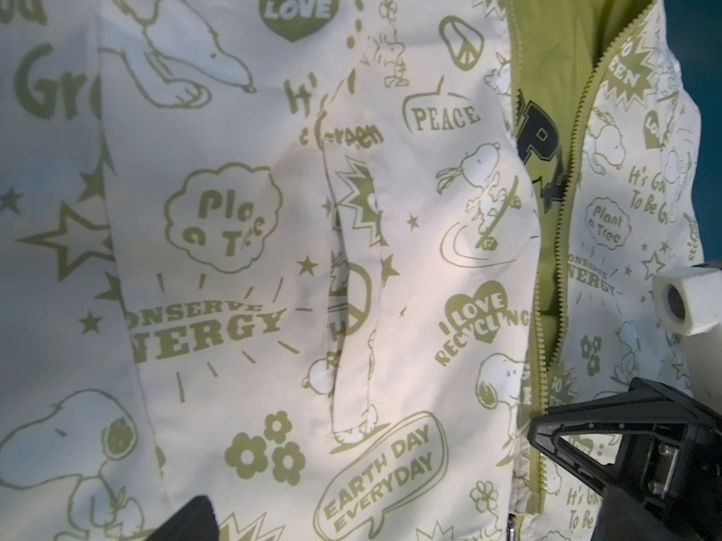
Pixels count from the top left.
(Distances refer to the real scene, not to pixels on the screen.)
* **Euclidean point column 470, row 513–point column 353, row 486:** 63mm
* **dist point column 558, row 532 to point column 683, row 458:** 117mm
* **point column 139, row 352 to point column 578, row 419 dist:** 217mm
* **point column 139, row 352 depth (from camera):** 137mm
